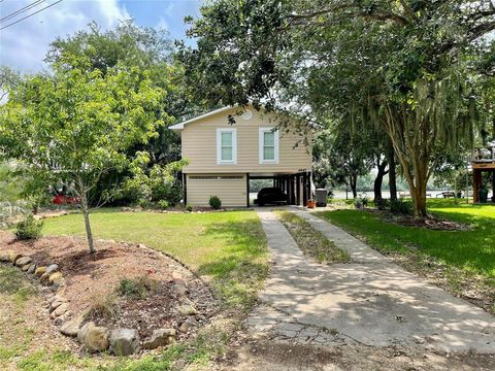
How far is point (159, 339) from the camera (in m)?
3.859
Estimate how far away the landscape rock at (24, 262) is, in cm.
757.0
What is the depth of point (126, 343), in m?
3.758
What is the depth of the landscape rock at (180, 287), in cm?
539.5
